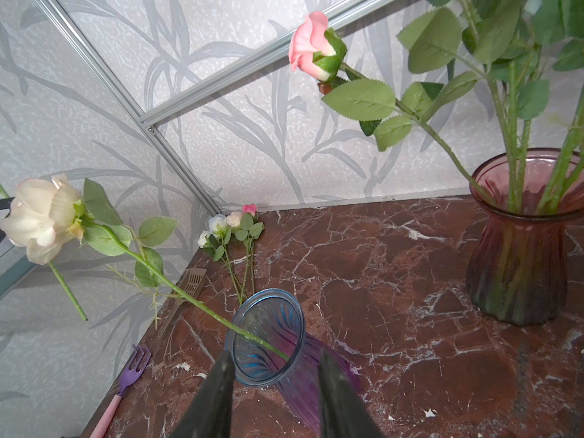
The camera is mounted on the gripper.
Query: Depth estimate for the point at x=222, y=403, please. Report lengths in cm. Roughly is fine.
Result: 7 centimetres
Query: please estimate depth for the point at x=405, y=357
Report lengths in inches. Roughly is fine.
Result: 16 inches
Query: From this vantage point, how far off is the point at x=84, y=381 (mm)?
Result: 609 millimetres
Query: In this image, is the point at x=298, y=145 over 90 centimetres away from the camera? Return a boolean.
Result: false
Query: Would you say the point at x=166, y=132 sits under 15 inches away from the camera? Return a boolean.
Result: false
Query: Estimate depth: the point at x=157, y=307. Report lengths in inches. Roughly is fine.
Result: 31 inches
